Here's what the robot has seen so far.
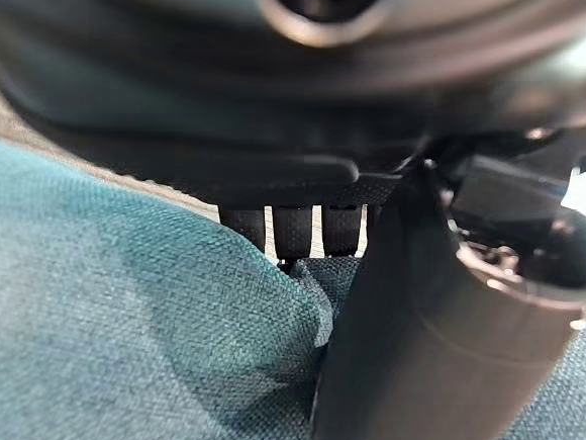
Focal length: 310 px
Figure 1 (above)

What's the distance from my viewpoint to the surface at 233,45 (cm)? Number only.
5.0
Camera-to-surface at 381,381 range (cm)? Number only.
7.3
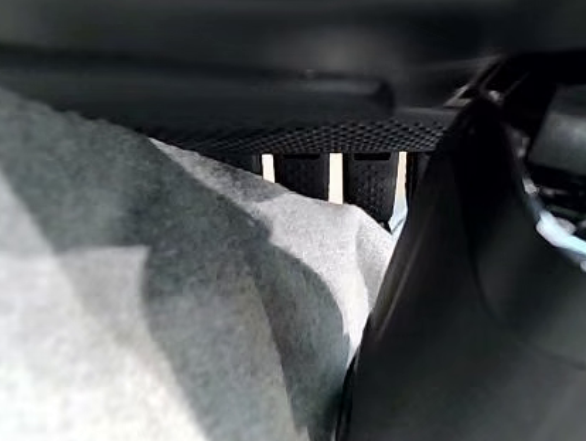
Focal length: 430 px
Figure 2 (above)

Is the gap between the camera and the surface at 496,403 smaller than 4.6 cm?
no
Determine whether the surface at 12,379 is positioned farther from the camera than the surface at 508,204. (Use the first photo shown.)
yes
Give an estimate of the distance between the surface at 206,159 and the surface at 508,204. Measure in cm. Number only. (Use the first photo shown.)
6.5
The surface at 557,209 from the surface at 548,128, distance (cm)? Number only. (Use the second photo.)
1.4
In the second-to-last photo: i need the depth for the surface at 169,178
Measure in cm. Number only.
7.2
